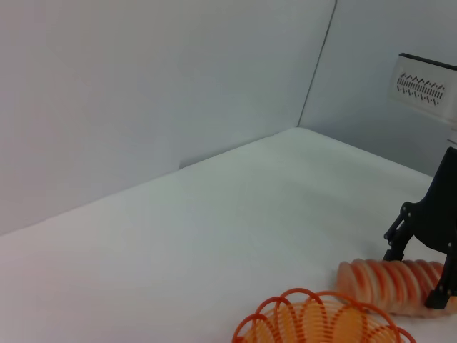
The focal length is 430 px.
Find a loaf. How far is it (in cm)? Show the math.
Position in the image: (378, 282)
Edge pixels: (395, 315), (396, 261)
Size in pixels = sqrt((396 - 395)^2 + (315 - 261)^2) = 54 px
Actual size ≈ 5.1 cm
Distance = focal length * actual size / size in pixels = 430 * 5.1 / 54 = 40.6 cm
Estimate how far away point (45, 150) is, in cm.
42.0
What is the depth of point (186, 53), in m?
0.52
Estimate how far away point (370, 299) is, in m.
0.40
